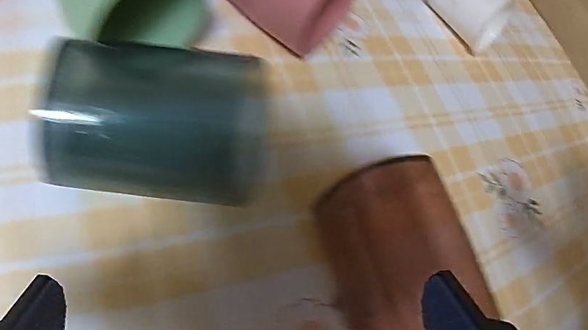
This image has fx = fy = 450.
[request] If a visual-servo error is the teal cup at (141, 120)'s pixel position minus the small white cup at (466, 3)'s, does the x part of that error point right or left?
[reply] left
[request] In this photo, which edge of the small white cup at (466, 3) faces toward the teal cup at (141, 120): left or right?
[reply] left
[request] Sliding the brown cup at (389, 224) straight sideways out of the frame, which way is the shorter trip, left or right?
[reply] right
